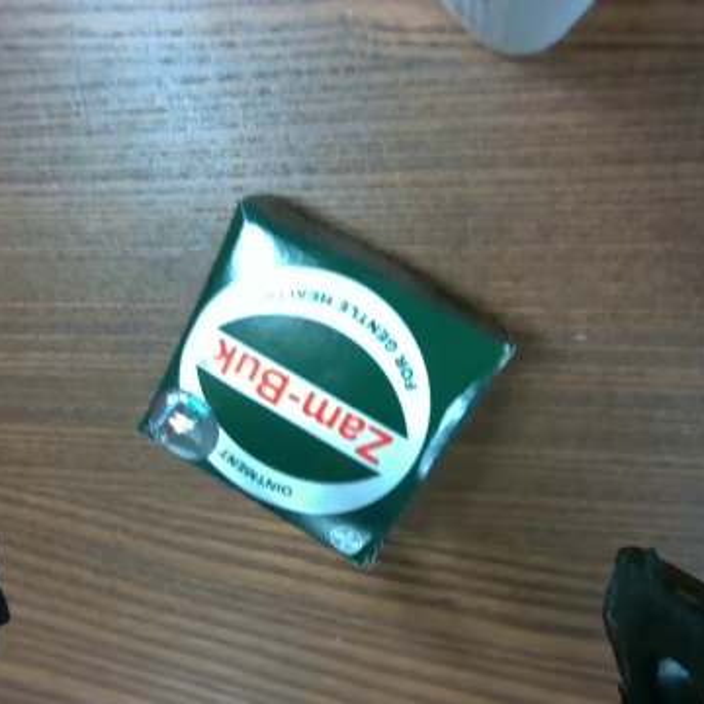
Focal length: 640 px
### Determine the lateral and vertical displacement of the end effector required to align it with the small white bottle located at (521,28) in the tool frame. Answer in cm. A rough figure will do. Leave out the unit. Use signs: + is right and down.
5, -8

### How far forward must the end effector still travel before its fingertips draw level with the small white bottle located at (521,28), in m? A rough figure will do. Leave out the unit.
0.08

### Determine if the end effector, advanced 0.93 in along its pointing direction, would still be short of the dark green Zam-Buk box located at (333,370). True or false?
true

